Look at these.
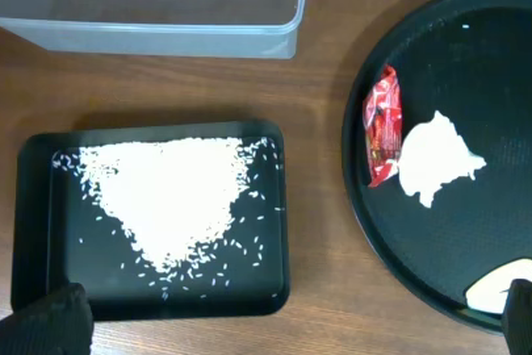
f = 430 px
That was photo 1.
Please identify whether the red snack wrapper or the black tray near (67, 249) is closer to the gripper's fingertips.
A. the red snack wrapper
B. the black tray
A
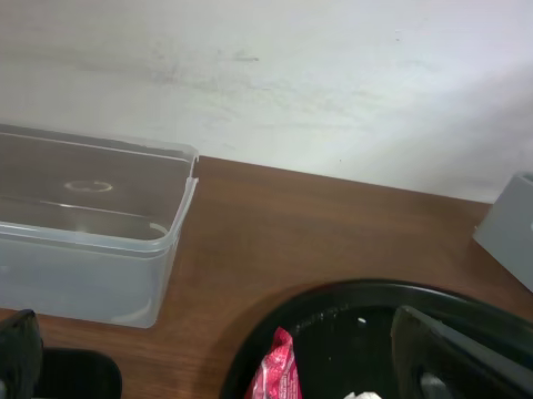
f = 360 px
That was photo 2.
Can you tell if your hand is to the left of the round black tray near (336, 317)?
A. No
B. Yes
B
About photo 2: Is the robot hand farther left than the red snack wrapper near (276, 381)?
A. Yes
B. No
A
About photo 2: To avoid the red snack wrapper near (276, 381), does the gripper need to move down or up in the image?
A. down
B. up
B
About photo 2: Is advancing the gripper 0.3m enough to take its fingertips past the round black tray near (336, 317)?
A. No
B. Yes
B
